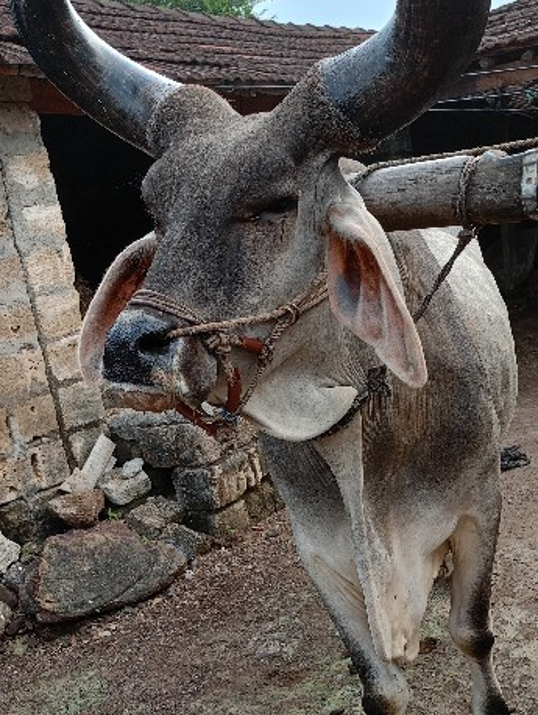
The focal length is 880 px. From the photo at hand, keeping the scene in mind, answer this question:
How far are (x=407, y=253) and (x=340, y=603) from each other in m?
1.02

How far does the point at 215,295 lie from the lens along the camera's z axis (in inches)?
71.4

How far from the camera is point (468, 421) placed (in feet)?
8.23

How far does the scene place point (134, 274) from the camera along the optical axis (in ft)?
7.54

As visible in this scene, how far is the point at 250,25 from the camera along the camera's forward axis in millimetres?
9671

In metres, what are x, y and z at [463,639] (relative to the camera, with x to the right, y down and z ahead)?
(0.64, 0.92, 2.78)

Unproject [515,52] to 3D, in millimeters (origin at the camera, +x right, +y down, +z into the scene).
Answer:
(2339, -2883, 8462)

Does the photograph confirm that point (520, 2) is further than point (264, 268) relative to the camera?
Yes

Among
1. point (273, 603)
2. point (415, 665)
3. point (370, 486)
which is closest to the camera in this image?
point (370, 486)

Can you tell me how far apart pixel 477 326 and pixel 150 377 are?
4.57ft

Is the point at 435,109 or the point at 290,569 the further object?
the point at 435,109

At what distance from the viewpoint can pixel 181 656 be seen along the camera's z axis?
4.07 metres

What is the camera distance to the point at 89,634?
437cm

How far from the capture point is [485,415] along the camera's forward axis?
2.56 m

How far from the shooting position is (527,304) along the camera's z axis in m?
10.7

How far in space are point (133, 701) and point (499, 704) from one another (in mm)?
1681

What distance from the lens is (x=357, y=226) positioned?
1.80 m

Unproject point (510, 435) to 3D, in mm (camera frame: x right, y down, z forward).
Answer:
(1921, 619, 6869)

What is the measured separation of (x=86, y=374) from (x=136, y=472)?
128 inches

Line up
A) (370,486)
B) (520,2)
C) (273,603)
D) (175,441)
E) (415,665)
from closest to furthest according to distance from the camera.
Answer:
(370,486) < (415,665) < (273,603) < (175,441) < (520,2)

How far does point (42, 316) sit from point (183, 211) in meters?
3.54

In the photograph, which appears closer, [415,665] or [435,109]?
[415,665]

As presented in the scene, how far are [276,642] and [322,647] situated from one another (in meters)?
0.25
